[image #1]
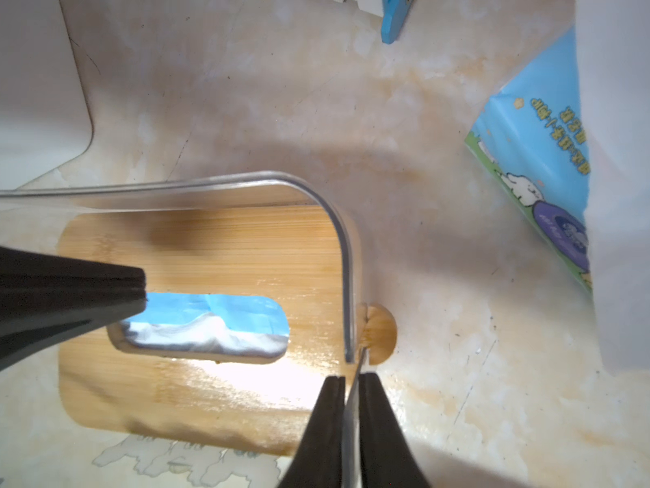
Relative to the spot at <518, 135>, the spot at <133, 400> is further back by 35 millimeters.
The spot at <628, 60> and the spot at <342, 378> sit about 130 millimeters from each other.
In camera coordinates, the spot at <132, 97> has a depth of 236 millimeters.
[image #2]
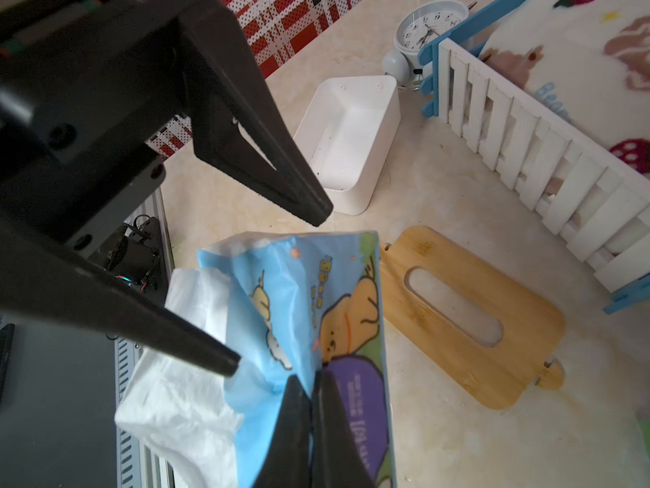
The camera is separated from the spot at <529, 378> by 258 millimeters.
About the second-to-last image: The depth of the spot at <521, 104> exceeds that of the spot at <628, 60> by 34 millimeters.
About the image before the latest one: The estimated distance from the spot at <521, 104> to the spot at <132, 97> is 277 millimeters.
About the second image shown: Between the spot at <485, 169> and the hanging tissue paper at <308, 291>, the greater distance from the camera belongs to the spot at <485, 169>.
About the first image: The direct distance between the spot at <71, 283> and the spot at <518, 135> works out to 175 millimeters.
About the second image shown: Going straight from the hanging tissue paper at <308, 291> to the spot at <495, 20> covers 407 millimeters.
